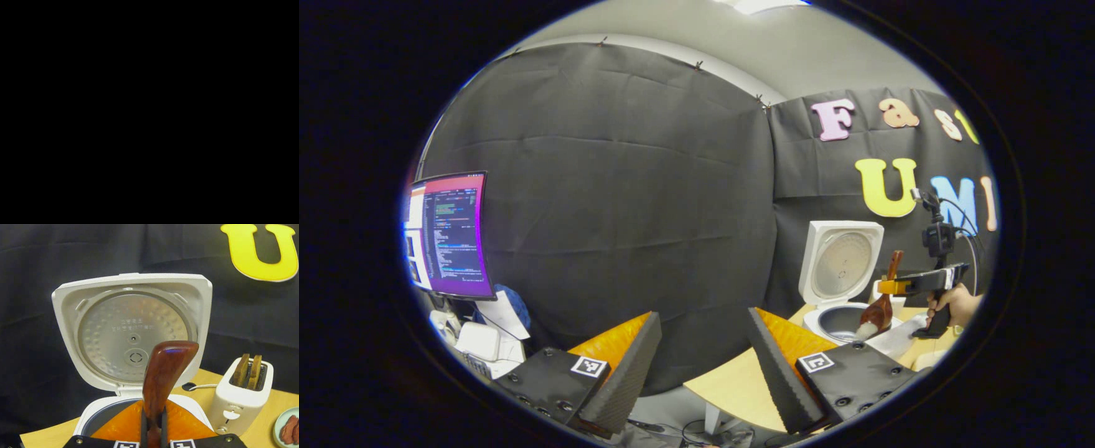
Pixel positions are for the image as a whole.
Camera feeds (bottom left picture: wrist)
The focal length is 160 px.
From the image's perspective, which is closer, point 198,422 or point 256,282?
point 198,422

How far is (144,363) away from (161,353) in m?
0.162

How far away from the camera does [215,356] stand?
65.0 cm

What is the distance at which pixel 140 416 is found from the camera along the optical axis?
0.342 ft

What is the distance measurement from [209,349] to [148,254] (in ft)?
2.116

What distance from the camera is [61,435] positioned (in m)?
0.308

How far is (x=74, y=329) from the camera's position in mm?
200

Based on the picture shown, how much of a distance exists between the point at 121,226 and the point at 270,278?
926 millimetres

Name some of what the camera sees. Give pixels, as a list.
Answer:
- white rice cooker (113, 408)

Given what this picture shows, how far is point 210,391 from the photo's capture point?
0.510 m

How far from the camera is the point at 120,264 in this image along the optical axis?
86.6cm

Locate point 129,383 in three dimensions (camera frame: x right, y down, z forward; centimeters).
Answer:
(-3.6, 9.6, 26.1)

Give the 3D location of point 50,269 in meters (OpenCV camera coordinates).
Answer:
(-0.583, -0.439, 0.673)

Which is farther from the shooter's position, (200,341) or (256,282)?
(256,282)

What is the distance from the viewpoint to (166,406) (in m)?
0.118

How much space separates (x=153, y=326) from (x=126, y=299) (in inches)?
2.29

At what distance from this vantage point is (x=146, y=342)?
9.00 inches

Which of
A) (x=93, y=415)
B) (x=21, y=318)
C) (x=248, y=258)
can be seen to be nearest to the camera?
(x=93, y=415)
